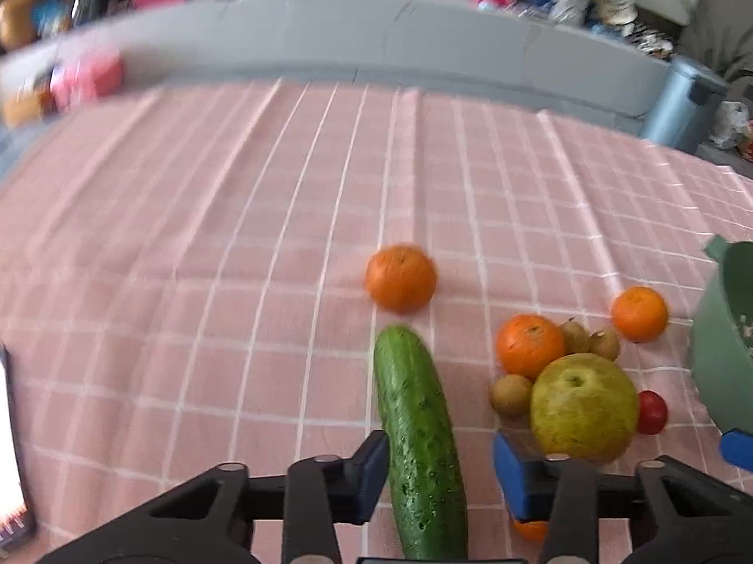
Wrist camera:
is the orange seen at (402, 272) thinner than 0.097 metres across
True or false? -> True
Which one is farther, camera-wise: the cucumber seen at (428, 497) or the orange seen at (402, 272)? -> The orange
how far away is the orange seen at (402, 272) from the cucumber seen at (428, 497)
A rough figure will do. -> Roughly 0.14 metres
